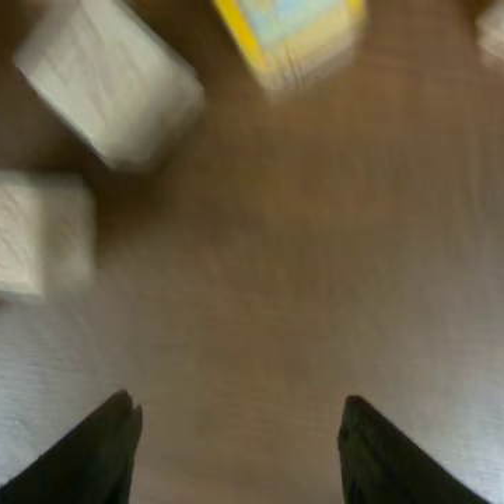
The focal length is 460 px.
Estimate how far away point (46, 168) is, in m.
0.153
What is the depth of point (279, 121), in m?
0.139
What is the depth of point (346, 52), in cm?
13.3
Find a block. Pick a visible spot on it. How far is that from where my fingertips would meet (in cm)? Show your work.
Where the fingertips would meet: pixel (234, 417), depth ≈ 9.5 cm
Block: pixel (13, 216), depth ≈ 12.4 cm
Forward = object depth − fingertip depth = 12.4 − 9.5 = 2.9 cm
Right of the fingertips ≈ -6.1 cm
Down from the fingertips ≈ -4.4 cm
Distance = √(forward² + right² + down²) = √(2.9² + (-6.1)² + (-4.4)²) = 8.1 cm
